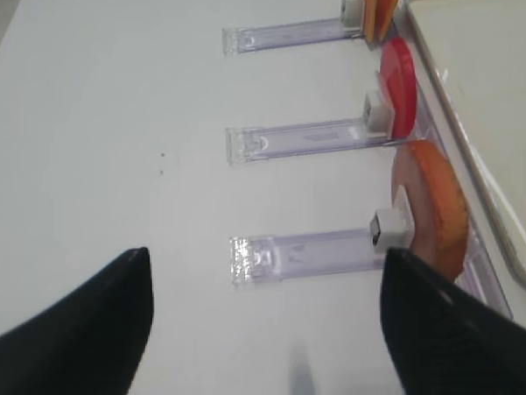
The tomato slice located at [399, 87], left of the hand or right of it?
Right.
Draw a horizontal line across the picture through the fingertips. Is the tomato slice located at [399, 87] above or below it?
Above.
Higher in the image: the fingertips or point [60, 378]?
The fingertips.
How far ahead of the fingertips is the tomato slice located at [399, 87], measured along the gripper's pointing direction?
9.1 inches.
